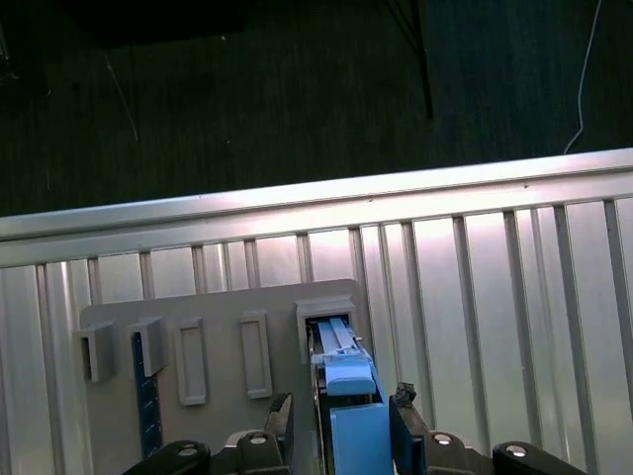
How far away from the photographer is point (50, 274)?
28.9cm

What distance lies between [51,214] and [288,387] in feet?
0.71

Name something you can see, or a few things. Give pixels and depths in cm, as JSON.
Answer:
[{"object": "disk", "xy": [345, 380], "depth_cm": 13.7}]

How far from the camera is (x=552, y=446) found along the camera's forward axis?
29.0 centimetres

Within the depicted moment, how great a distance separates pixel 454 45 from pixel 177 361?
120.3 centimetres

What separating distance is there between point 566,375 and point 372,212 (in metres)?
0.19

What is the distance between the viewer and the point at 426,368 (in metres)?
0.29

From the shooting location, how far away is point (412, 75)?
3.715ft

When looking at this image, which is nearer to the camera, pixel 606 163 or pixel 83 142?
pixel 606 163

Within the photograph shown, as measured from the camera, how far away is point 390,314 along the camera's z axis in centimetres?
29.3

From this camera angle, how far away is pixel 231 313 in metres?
0.28

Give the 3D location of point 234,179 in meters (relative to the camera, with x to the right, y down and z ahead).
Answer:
(-0.233, -0.178, 1.115)

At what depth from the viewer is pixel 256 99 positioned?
112.5cm

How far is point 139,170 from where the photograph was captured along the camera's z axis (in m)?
1.11

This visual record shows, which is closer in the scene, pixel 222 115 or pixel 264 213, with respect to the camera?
pixel 264 213

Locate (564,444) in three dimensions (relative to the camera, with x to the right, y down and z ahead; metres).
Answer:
(0.186, 0.152, 0.290)

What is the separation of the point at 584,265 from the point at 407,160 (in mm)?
865
